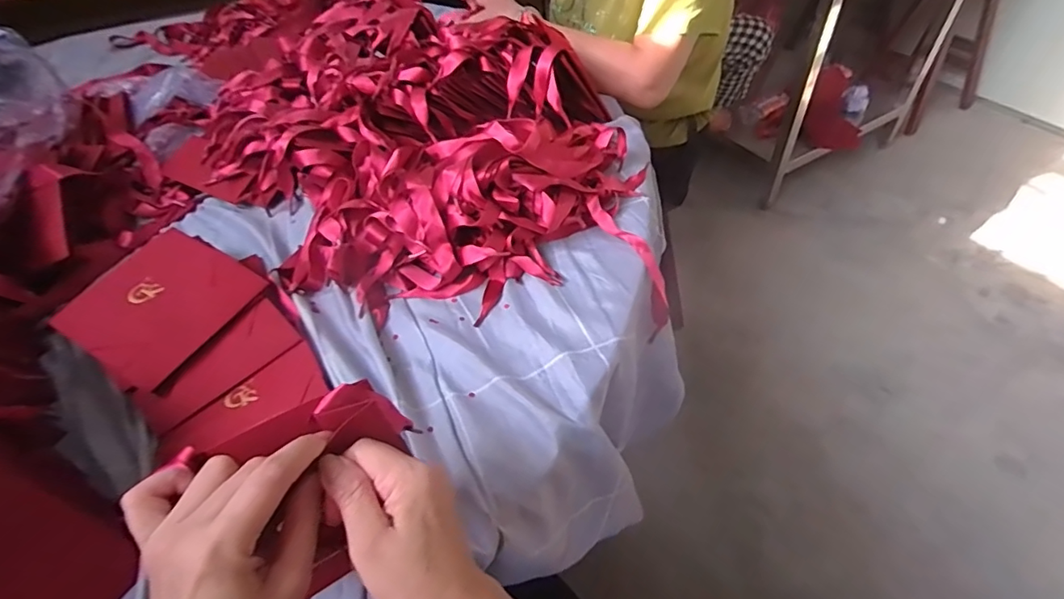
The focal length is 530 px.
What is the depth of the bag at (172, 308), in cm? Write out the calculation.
Edge pixels: (50, 325), (266, 281)
Actual size ≈ 21.2 cm
Size in the image = sqrt((266 - 50)^2 + (325 - 281)^2) = 220 px
Distance = focal length * actual size / size in the image = 530 * 21.2 / 220 = 51.1 cm
